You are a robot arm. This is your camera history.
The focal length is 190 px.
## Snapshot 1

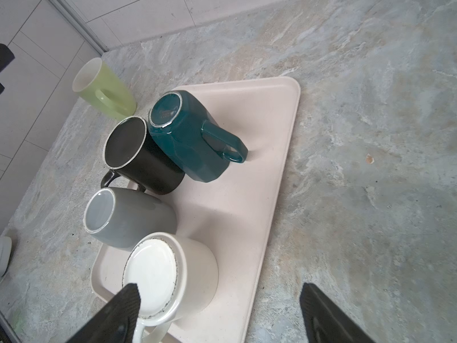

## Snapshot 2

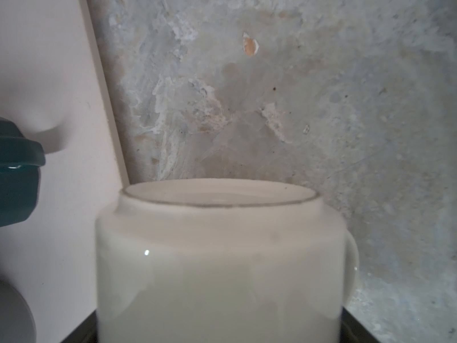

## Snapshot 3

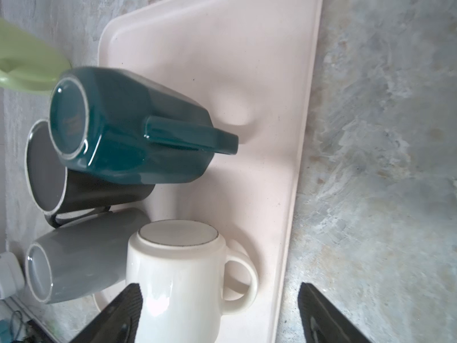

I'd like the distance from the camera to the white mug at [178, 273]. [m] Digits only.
0.131

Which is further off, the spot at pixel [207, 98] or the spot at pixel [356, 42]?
spot at pixel [207, 98]

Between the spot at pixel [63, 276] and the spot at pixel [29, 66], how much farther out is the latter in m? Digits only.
0.107

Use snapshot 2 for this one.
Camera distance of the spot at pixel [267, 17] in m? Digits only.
0.115

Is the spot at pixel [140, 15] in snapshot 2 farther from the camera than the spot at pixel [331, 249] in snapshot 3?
Nope.

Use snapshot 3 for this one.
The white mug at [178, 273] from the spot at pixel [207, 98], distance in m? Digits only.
0.160

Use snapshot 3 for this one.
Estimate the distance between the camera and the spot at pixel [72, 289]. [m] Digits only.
0.160

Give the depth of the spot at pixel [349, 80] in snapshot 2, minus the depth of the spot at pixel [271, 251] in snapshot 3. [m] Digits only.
-0.070

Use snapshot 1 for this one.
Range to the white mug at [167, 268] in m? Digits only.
0.184

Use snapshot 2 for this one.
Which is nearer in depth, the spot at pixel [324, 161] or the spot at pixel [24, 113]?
spot at pixel [324, 161]

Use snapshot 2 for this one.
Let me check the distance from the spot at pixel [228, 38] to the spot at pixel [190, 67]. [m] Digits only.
0.028

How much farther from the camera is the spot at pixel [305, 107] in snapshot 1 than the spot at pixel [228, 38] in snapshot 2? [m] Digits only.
0.181

